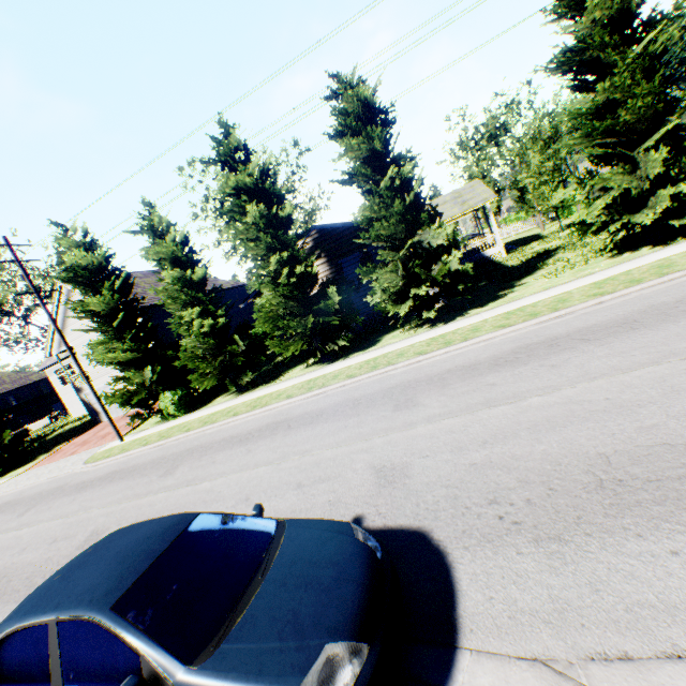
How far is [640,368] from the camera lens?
585cm

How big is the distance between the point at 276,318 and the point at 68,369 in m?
31.9

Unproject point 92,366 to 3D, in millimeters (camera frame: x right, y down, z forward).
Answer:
(-20294, 1869, 27812)

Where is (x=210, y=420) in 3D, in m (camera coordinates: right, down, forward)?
(-5.80, 3.41, 15.04)

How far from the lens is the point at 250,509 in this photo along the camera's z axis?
675 cm

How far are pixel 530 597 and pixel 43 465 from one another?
30.6 m

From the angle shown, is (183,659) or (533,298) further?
(533,298)

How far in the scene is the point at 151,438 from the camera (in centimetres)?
1655

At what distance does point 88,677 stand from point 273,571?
1612 mm

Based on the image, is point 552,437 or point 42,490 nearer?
point 552,437

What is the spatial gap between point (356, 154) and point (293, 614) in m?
14.4

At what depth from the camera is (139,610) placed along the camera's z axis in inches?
116

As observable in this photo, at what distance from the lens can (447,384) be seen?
28.1 feet

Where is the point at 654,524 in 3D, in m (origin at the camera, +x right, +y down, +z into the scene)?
(3.02, 1.76, 3.33)

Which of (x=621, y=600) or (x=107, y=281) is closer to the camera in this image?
(x=621, y=600)

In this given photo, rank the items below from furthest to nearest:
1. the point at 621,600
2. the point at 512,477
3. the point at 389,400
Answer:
the point at 389,400 > the point at 512,477 > the point at 621,600

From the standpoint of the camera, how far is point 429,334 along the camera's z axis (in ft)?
44.3

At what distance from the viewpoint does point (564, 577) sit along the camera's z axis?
3.22 m

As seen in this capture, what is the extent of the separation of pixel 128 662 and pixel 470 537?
3480 mm

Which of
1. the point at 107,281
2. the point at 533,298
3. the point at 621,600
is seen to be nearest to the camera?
the point at 621,600

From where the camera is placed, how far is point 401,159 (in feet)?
44.2

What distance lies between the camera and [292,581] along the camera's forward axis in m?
3.11

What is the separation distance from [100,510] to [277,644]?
1057 cm
